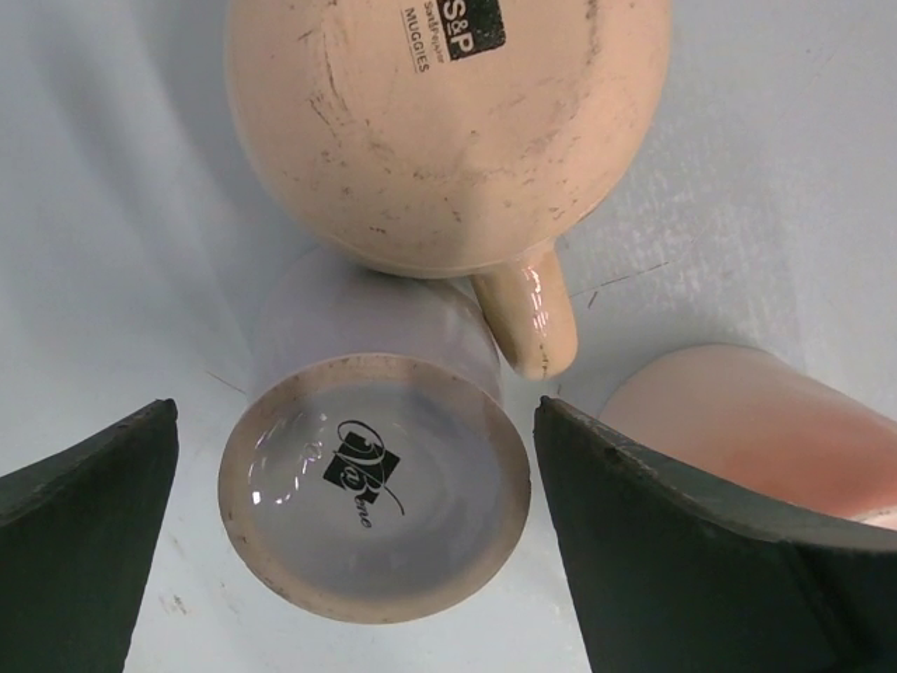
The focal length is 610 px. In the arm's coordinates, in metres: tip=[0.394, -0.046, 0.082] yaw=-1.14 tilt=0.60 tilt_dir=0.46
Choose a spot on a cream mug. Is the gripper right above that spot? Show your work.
Cream mug: at (443, 118)
Spot straight below the gripper: (356, 414)
Error right in the image ≈ 0.017 m
Error up in the image ≈ 0.068 m
Image right, in the arm's axes = (cos(yaw), sin(yaw)) = (cos(-1.14), sin(-1.14)) = (0.418, -0.909)
Image up, in the arm's axes = (-sin(yaw), cos(yaw)) = (0.909, 0.418)
Move = error right × image right + error up × image up = 0.017 × (0.418, -0.909) + 0.068 × (0.909, 0.418) = (0.069, 0.013) m
New position = tip + move = (0.394, -0.046) + (0.069, 0.013) = (0.463, -0.033) m
Distance to move = √(0.069² + 0.013²) = 0.070 m
Lined up (within 0.02 m)? 0.070 ≥ 0.02, so no
